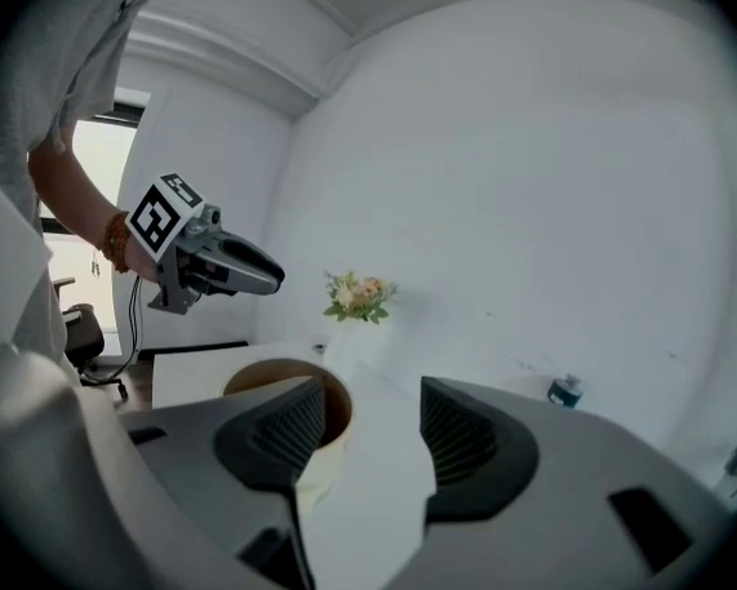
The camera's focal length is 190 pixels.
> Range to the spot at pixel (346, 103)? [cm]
76.8 cm.
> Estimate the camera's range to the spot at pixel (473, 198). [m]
0.429 m.
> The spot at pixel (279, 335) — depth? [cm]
114.5 cm.
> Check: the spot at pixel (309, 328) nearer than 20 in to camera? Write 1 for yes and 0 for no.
0
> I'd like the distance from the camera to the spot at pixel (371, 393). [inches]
20.8 in.
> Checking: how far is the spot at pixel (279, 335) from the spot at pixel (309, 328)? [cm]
36.5 cm.
